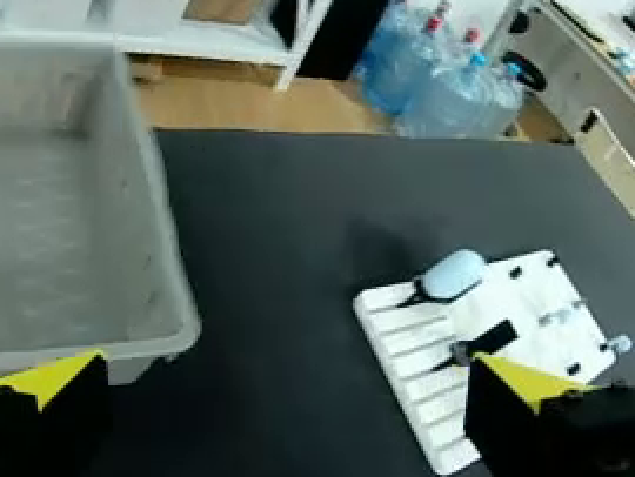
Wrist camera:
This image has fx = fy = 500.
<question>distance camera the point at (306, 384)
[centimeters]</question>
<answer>The point at (306, 384) sits about 32.0 cm away.</answer>
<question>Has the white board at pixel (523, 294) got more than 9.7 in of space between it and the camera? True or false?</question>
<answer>True.</answer>
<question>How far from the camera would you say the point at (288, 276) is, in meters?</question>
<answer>It's roughly 0.372 m from the lens.</answer>
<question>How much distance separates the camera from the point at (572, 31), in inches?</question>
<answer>85.4 in.</answer>
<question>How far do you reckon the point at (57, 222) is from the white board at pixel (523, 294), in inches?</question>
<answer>Approximately 16.9 in.</answer>
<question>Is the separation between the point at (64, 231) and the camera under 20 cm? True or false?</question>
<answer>False.</answer>
